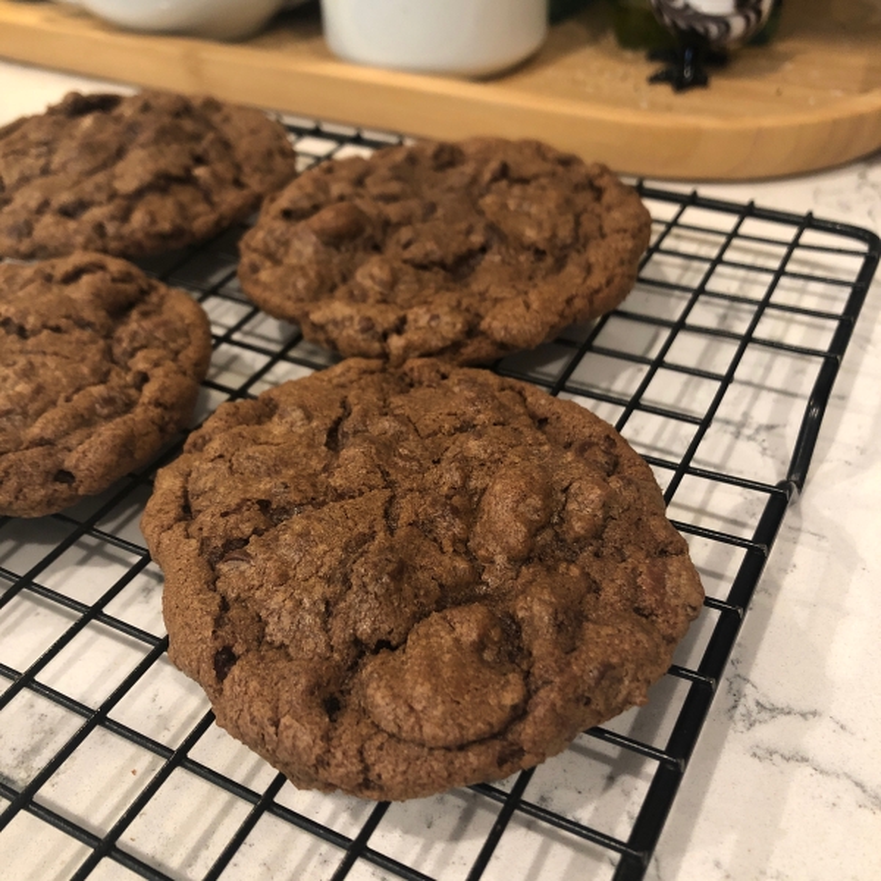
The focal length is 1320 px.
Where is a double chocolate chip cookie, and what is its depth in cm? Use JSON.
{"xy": [416, 576], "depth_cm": 24.0}
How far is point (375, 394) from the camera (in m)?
0.282
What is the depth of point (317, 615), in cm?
23.4
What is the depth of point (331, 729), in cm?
22.4
